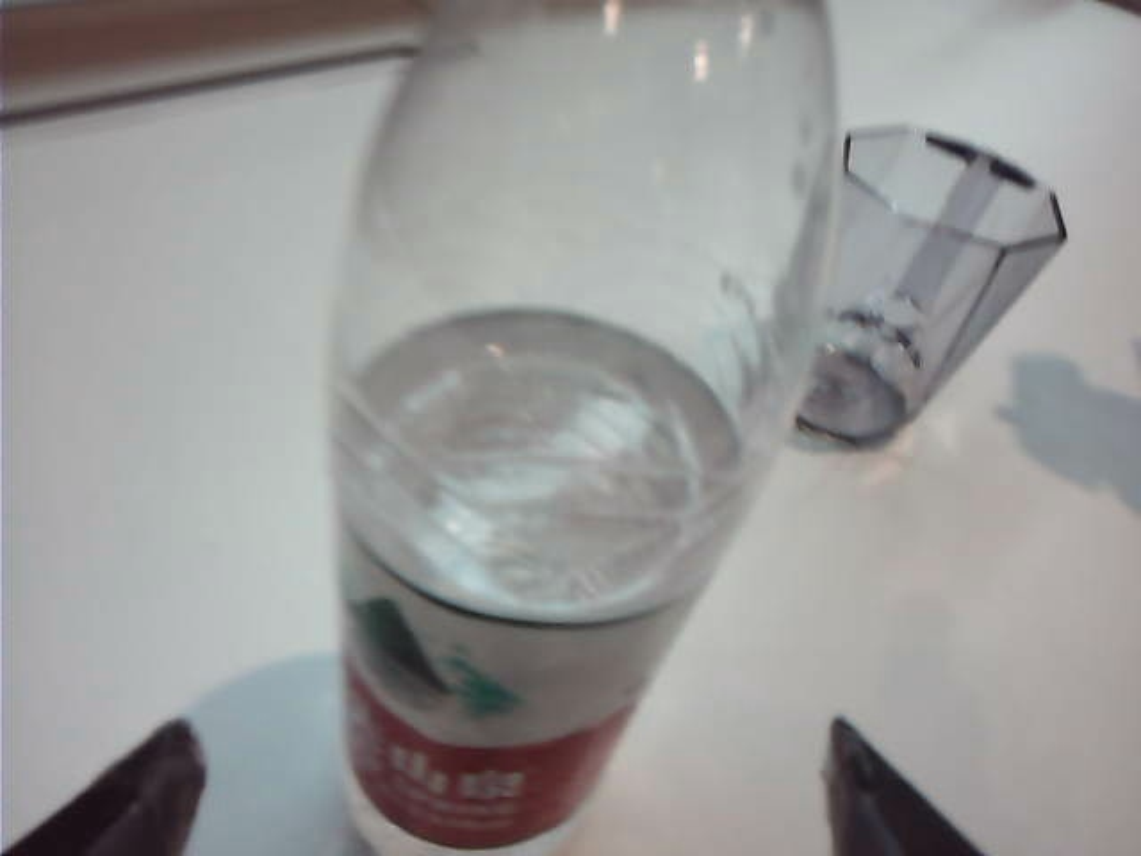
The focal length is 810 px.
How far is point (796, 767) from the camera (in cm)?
22.9
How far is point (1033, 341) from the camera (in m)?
0.405
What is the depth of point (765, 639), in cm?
25.7
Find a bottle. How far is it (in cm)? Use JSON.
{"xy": [576, 312], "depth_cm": 36.1}
